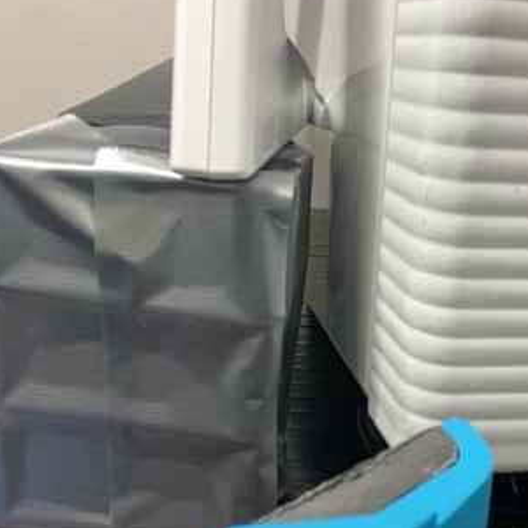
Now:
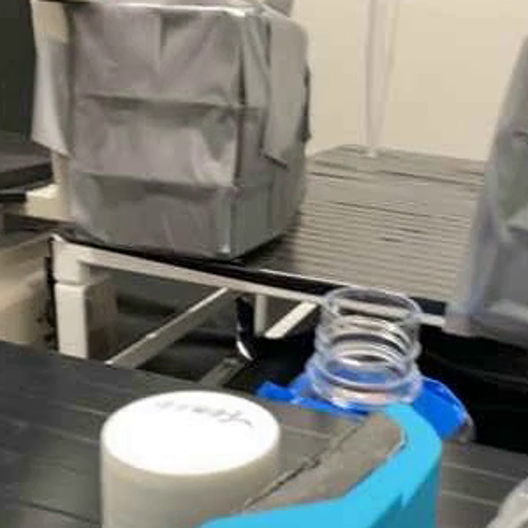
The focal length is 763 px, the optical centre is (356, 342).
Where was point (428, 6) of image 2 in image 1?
[81, 31]
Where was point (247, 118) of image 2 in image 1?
out of view
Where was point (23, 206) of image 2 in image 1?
out of view
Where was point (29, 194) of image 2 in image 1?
out of view
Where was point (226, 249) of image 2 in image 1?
out of view
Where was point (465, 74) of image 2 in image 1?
hidden
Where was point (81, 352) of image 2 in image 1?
out of view
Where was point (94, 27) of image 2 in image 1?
out of view
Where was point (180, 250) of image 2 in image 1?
out of view
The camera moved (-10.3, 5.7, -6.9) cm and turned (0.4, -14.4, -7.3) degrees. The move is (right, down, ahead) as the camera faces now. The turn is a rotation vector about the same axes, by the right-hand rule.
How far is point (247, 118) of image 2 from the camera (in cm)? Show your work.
In image 1: out of view, so can't triangulate
Depth ≈ 35.4 cm
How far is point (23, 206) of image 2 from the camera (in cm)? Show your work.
In image 1: out of view, so can't triangulate
Depth ≈ 41.9 cm
